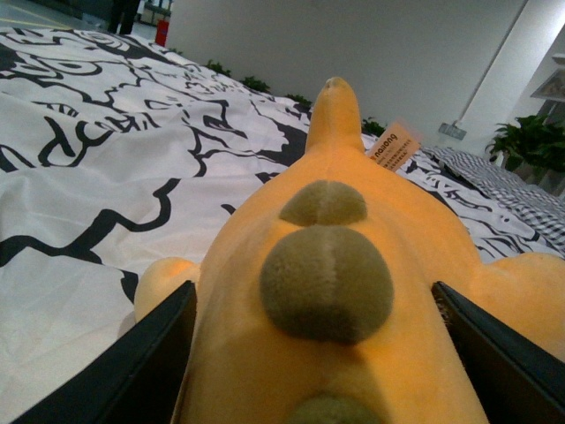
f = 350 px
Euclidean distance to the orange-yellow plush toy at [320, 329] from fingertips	3.6 cm
